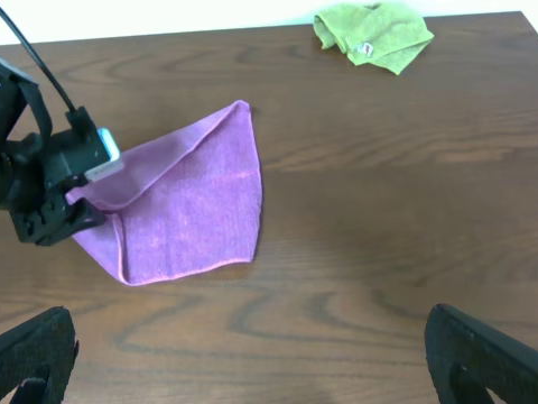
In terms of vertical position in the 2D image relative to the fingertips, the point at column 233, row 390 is further down.
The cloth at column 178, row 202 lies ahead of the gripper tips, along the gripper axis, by 39.0 cm.
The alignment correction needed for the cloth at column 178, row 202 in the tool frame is 9.5 cm left and 14.4 cm down.
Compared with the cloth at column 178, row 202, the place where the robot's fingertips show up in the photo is lower.
